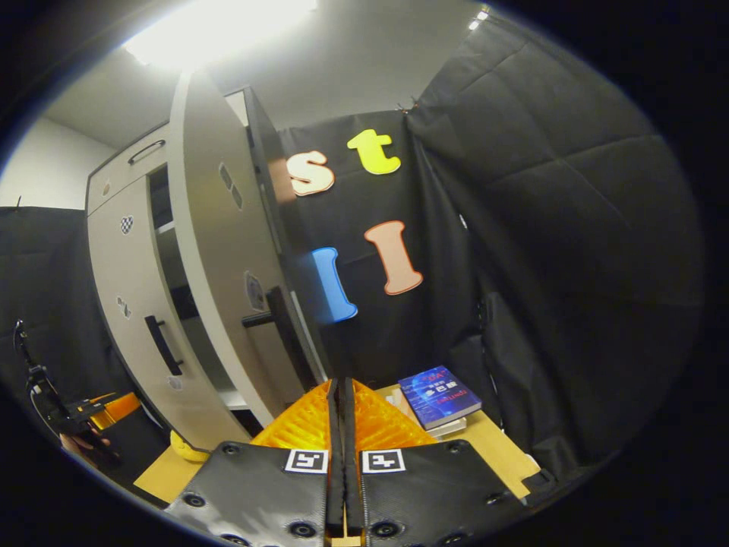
Say the depth of the blue book seen at (440, 395).

~0.595 m

Report the depth value at the spot at pixel (288, 229).

~0.405 m

Say the depth of the spot at pixel (386, 390).

~0.840 m

